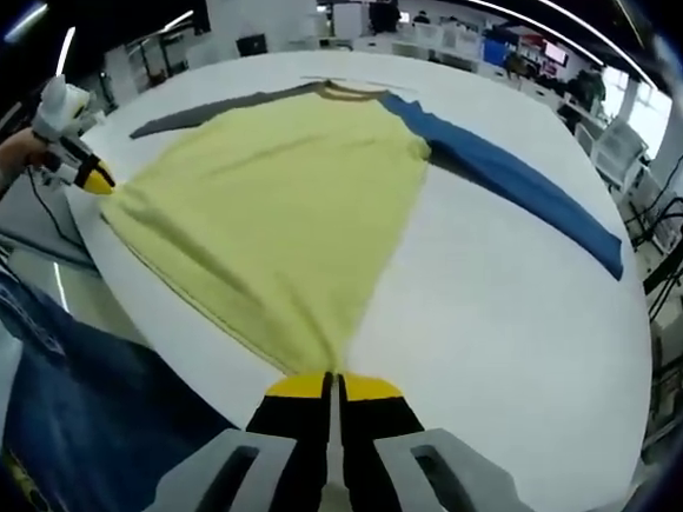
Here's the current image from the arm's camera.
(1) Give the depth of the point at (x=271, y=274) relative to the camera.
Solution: approximately 15.7 cm
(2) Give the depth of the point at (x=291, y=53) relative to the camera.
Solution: approximately 90.1 cm
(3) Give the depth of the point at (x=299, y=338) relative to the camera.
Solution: approximately 13.1 cm
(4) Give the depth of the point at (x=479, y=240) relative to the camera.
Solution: approximately 17.8 cm
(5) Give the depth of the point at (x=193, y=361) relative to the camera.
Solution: approximately 12.4 cm
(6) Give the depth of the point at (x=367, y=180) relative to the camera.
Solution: approximately 21.5 cm
